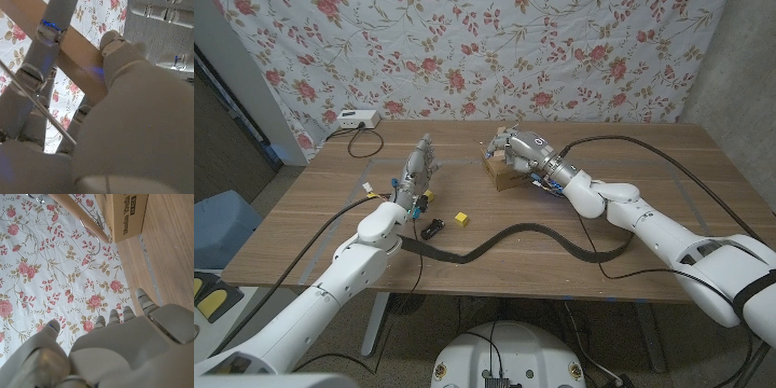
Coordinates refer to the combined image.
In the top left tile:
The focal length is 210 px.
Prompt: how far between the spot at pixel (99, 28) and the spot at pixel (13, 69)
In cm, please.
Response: About 45.0 cm

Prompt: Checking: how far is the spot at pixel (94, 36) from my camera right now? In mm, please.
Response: About 875 mm

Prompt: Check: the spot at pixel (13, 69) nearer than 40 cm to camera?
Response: Nope

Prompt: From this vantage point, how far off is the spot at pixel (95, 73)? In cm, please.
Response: About 12.1 cm

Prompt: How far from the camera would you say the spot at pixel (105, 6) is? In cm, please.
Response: About 88.9 cm

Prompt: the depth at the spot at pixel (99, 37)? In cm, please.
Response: About 90.6 cm

